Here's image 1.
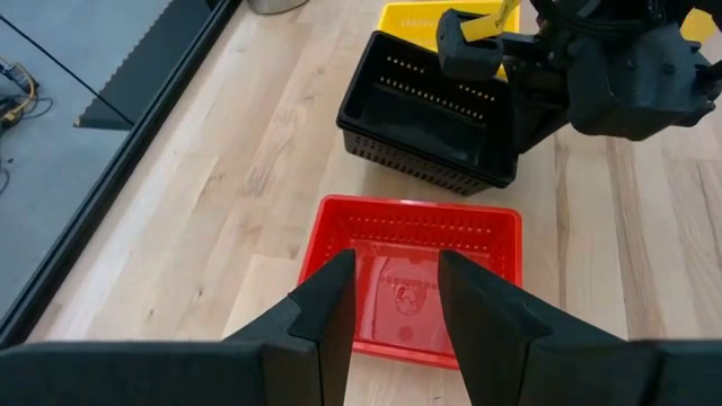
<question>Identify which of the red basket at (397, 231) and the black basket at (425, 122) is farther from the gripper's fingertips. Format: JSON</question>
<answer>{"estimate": "black basket"}</answer>
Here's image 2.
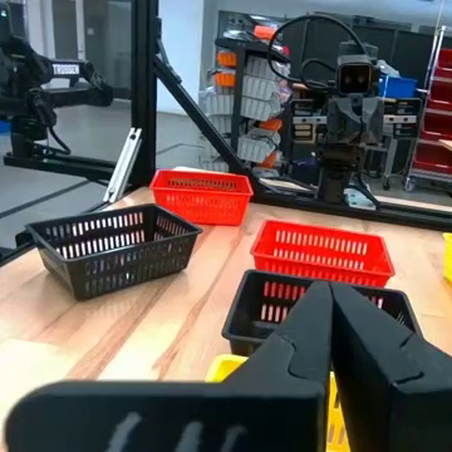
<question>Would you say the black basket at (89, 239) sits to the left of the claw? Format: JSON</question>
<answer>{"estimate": true}</answer>
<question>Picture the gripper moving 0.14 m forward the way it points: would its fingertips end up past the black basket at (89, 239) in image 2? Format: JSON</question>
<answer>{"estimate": false}</answer>
